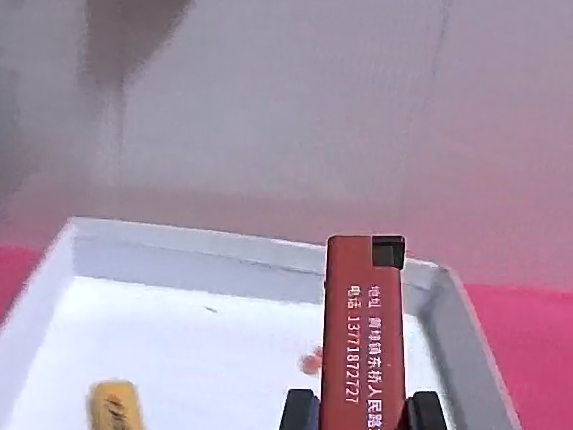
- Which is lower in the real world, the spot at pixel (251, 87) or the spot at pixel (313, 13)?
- The spot at pixel (251, 87)
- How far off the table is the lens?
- 234 mm
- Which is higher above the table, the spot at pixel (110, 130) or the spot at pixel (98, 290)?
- The spot at pixel (110, 130)
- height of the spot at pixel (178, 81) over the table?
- 129 mm
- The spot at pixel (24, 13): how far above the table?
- 168 mm
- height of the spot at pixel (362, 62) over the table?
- 153 mm
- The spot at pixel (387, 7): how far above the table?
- 190 mm
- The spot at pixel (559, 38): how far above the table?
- 195 mm
